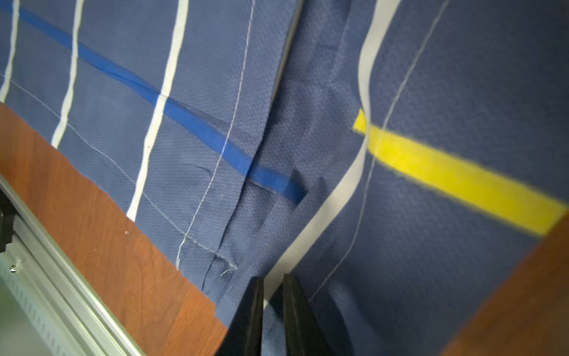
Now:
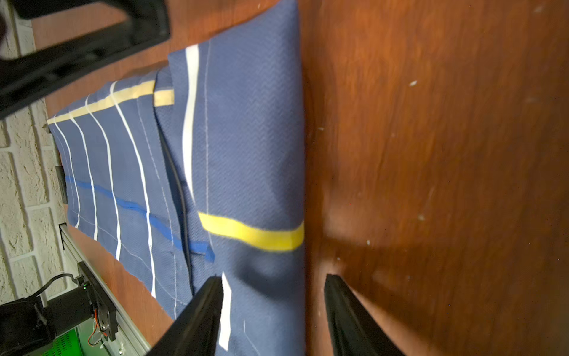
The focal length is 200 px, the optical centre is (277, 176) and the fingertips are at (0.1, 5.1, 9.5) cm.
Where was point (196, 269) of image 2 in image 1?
[247, 206]
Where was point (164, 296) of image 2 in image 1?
[160, 224]
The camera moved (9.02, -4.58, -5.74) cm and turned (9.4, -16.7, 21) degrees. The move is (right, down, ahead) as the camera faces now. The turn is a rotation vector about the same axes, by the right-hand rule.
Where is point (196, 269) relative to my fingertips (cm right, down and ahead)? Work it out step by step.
Match in image 1: (247, 206)
Lens distortion: small
Corrected for the turn = (247, 206) rotated by (-9.4, 16.7, -21) degrees = (324, 239)
Disparity in x = 324 - 196 = 128 px
Pixels from centre = 324 - 277 = 47 px
Depth = (focal length · move right - pixels from centre · move ahead) / disparity = (200 · 9.02 - 47 · (-5.74)) / 128 = (1804 - (-269.78)) / 128 = 2073.78 / 128 = 16.2 cm
Right of the camera ≈ -6.6 cm
Down from the camera ≈ 7.0 cm
From the fingertips = (right, down, depth) - fingertips = (-6.6, 7.0, 16.2) - (0.1, 5.1, 9.5) = (-6.7, 1.9, 6.7) cm
If I closed now, would that point be between the fingertips? no
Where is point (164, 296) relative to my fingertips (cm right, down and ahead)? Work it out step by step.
Match in image 1: (160, 224)
Lens distortion: small
Corrected for the turn = (160, 224) rotated by (-9.4, 16.7, -21) degrees = (251, 281)
Disparity in x = 251 - 164 = 87 px
Pixels from centre = 251 - 277 = -26 px
Depth = (focal length · move right - pixels from centre · move ahead) / disparity = (200 · 9.02 - (-26) · (-5.74)) / 87 = (1804 - 149.24) / 87 = 1654.76 / 87 = 19.0 cm
Right of the camera ≈ -10.7 cm
Down from the camera ≈ 10.6 cm
From the fingertips = (right, down, depth) - fingertips = (-10.7, 10.6, 19.0) - (0.1, 5.1, 9.5) = (-10.8, 5.5, 9.5) cm
If I closed now, would that point be between the fingertips? no
